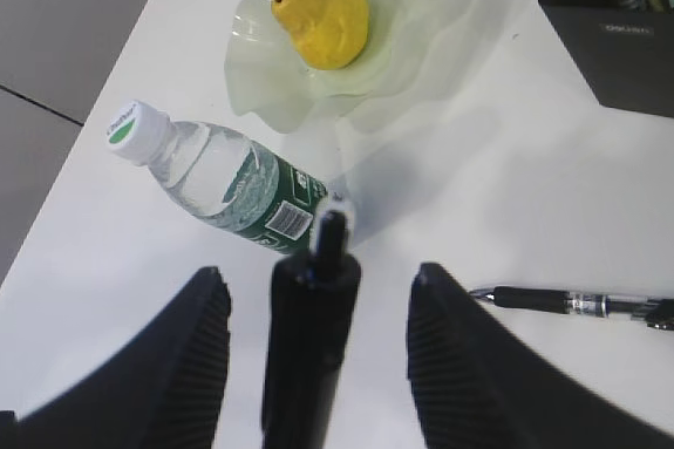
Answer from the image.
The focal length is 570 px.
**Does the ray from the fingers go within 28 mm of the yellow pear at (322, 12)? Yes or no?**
yes

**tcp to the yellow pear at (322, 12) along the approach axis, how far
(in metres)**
0.350 m

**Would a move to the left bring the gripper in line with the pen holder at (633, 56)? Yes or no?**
no

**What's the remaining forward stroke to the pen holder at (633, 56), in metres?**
0.157 m

